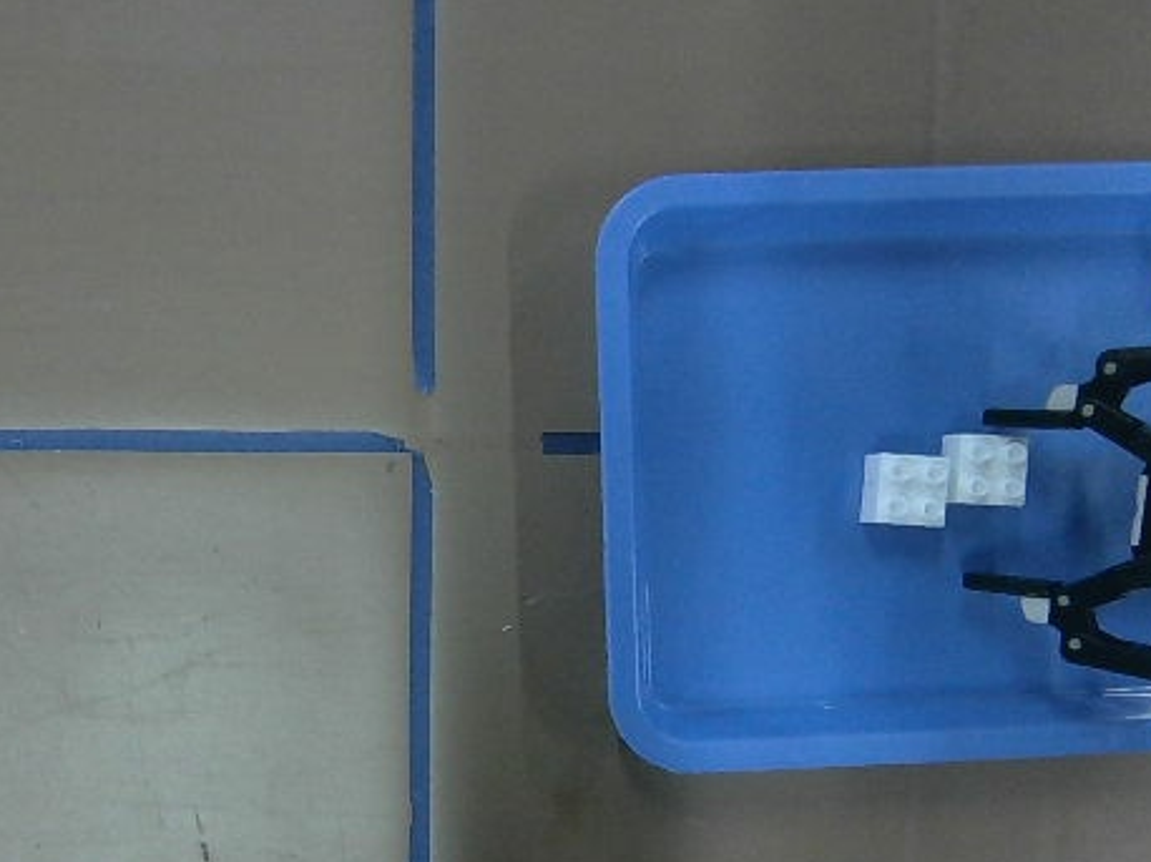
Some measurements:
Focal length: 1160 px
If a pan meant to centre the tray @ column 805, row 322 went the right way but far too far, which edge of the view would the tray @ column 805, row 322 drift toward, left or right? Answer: left
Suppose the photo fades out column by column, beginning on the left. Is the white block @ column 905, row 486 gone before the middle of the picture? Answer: no
